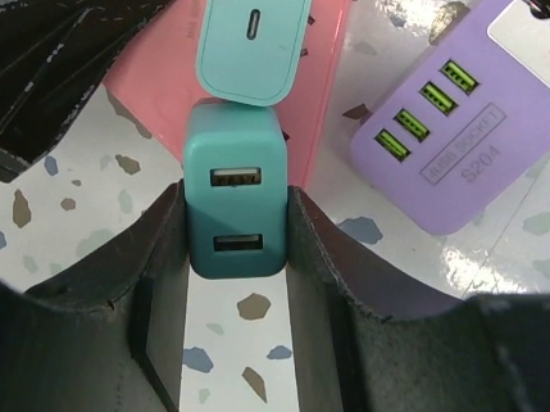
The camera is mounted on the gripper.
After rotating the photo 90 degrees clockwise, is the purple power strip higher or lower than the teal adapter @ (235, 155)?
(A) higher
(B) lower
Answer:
B
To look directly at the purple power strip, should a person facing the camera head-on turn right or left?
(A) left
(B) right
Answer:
A
